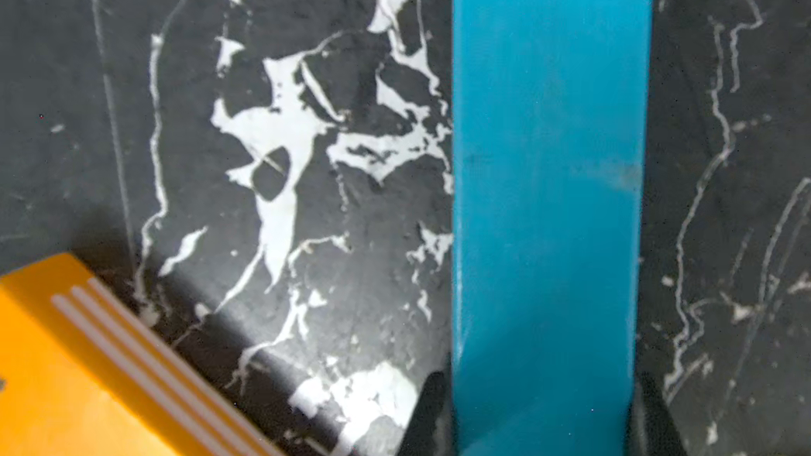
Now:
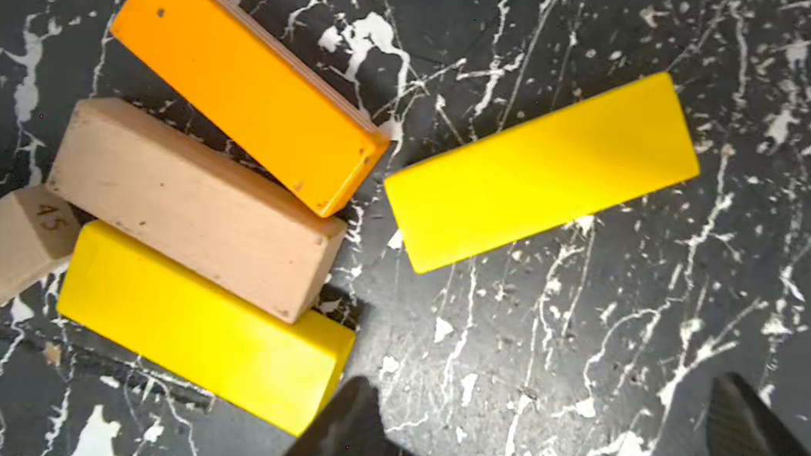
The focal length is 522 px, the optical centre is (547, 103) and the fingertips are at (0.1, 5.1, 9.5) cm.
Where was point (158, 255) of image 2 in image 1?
out of view
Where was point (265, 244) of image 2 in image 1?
out of view
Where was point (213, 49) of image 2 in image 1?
out of view
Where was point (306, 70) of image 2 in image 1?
[262, 449]
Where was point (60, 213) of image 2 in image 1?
out of view
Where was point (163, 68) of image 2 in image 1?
out of view
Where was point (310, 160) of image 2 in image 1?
out of view
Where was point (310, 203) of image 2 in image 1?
out of view
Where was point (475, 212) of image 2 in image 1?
out of view
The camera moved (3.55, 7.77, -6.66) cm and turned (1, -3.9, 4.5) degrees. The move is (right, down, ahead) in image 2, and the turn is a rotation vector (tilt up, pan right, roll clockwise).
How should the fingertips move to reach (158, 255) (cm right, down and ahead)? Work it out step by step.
Same point in image 1: out of view, so can't triangulate
Estimated depth ≈ 16.6 cm
Right of the camera ≈ -12.4 cm
Down from the camera ≈ 4.5 cm
Offset = (right, down, depth) - fingertips = (-12.4, 4.5, 16.6) - (0.1, 5.1, 9.5) = (-12.5, -0.6, 7.1) cm
Between the fingers? no
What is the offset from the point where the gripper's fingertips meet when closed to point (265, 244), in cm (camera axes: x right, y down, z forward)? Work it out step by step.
Same point in image 1: out of view, so can't triangulate
Estimated depth ≈ 16.1 cm
Right of the camera ≈ -8.7 cm
Down from the camera ≈ 4.0 cm
Offset = (right, down, depth) - fingertips = (-8.7, 4.0, 16.1) - (0.1, 5.1, 9.5) = (-8.8, -1.1, 6.6) cm
Between the fingers? no
